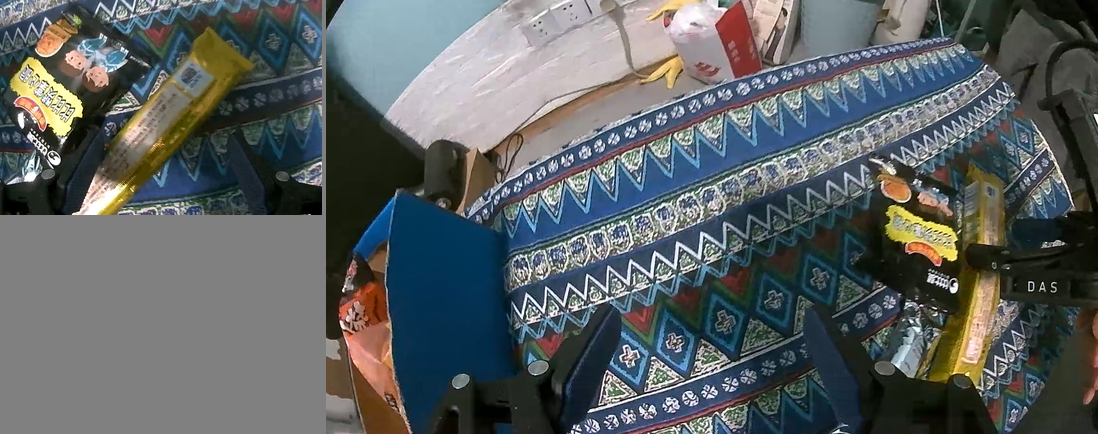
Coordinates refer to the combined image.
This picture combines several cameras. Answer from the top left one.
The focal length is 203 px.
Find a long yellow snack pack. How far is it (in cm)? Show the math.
Pixel: (159, 126)
Endpoints: (128, 122), (167, 158)
Span in the image = sqrt((167 - 128)^2 + (158 - 122)^2) = 53 px
Physical span ≈ 3.1 cm
Depth = focal length * physical span / span in the image = 203 * 3.1 / 53 = 11.9 cm
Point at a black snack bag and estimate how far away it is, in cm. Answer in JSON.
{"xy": [65, 80], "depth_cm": 12.4}
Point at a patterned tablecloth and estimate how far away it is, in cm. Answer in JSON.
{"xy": [271, 8], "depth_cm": 14.3}
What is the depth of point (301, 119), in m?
0.131
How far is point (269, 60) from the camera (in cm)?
14.1
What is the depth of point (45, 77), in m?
0.124
